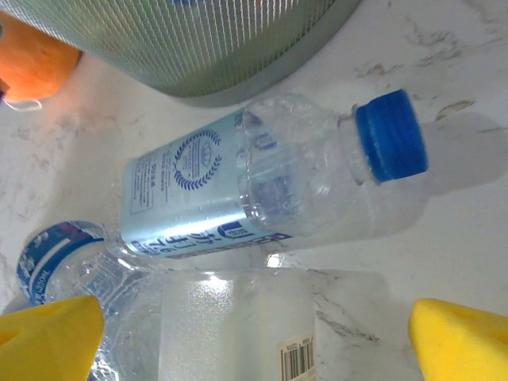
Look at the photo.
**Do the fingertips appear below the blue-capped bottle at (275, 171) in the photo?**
yes

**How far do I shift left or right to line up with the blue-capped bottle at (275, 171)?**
right: 0.7 centimetres

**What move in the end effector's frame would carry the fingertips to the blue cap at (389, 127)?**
right: 4.5 centimetres, up: 4.8 centimetres and forward: 3.7 centimetres

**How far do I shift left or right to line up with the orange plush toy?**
left: 22.6 centimetres

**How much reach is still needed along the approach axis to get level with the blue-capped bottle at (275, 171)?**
4.5 centimetres

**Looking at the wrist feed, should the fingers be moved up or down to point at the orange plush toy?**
up

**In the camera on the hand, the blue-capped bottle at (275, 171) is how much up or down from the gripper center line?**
up: 2.8 centimetres

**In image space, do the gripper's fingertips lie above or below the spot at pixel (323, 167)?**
below

